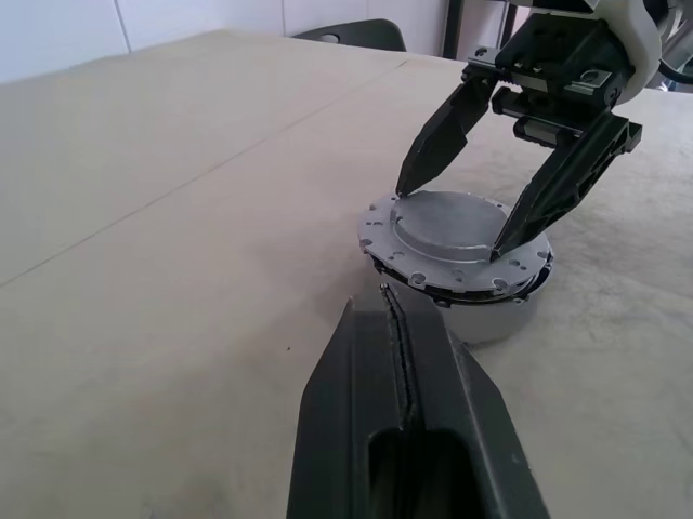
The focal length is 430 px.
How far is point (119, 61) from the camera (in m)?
0.620
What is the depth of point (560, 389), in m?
0.174
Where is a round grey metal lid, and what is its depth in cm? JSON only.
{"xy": [431, 237], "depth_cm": 19.6}
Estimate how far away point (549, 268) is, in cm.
19.8
